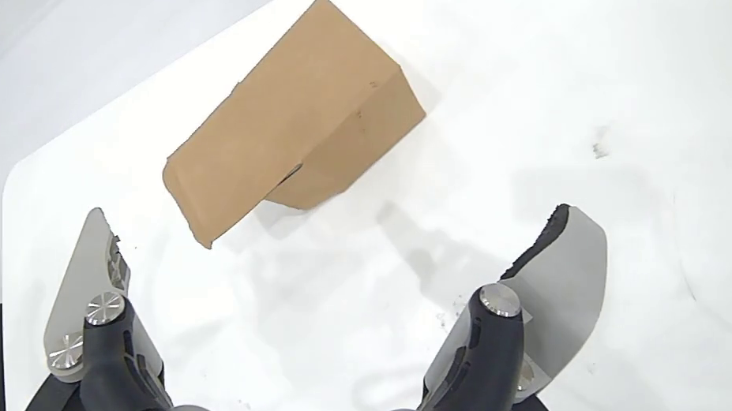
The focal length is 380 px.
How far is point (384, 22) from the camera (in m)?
0.307
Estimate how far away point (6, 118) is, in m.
1.859
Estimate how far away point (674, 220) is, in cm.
19.8
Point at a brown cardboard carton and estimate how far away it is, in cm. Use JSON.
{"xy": [324, 102], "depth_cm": 22.8}
